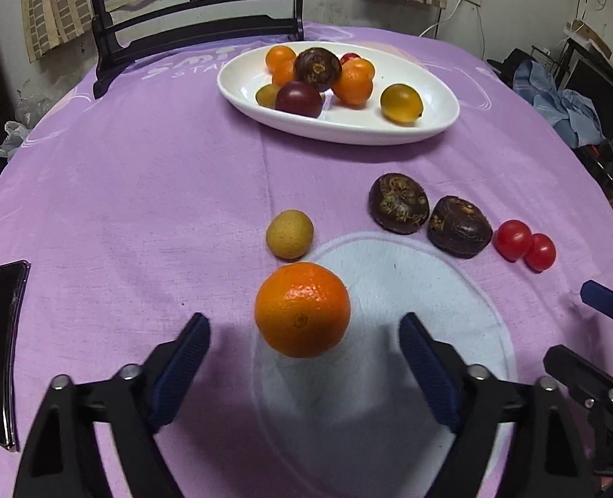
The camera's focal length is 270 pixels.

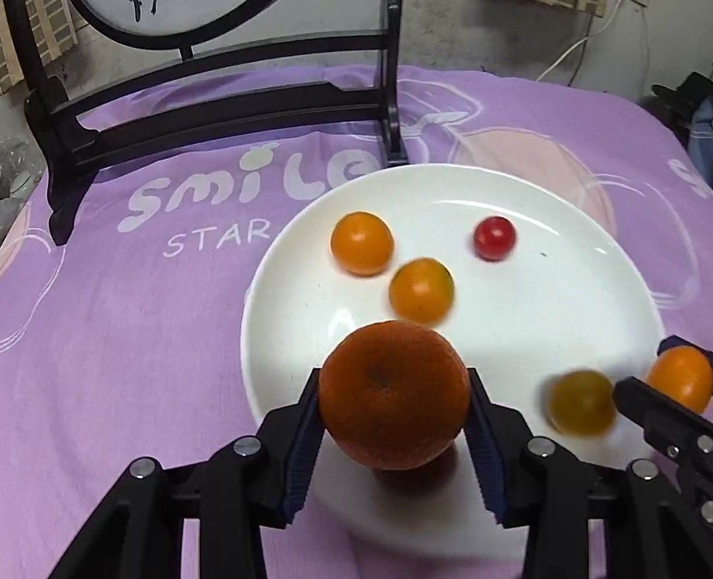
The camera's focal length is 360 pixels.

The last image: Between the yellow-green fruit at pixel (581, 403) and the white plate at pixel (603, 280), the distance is 4.4 inches.
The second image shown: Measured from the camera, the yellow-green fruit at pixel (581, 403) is 5.8 inches away.
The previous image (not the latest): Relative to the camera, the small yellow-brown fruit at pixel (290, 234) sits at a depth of 5.6 inches.
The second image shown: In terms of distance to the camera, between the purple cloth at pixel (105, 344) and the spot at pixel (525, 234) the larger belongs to the spot at pixel (525, 234).
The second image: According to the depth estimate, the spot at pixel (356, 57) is 31.1 inches from the camera.
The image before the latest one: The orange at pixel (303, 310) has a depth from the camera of 4.3 inches.
